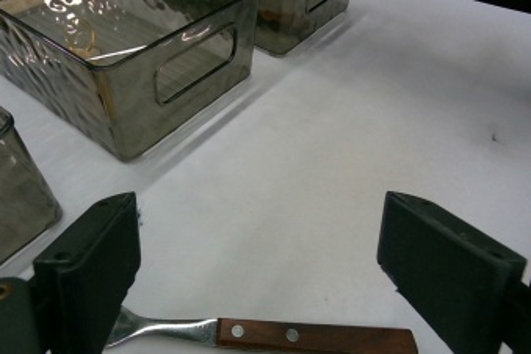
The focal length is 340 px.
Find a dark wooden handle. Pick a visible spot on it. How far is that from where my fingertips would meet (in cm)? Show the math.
Where the fingertips would meet: pixel (264, 207), depth ≈ 11.2 cm
Dark wooden handle: pixel (384, 345), depth ≈ 16.2 cm
Ahead = object depth − fingertip depth = 16.2 − 11.2 = 5.0 cm
Right of the fingertips ≈ 6.3 cm
Down from the fingertips ≈ 6.9 cm
Distance = √(ahead² + right² + down²) = √(5.0² + 6.3² + 6.9²) = 10.6 cm
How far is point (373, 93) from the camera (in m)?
0.303
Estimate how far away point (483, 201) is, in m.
0.231
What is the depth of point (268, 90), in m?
0.298
